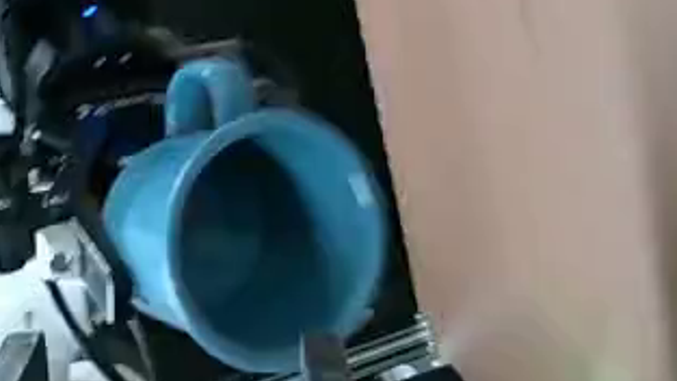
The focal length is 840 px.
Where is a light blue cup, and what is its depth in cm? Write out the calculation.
Pixel: (245, 221)
Edges: (137, 154), (371, 302)
Apparent size = √((371 − 137)² + (302 − 154)²) = 277 px
Real size ≈ 10.0 cm
Depth = focal length × real size / apparent size = 840 × 10.0 / 277 = 30.3 cm
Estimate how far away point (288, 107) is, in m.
0.261
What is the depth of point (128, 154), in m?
0.328
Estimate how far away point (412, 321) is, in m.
1.550
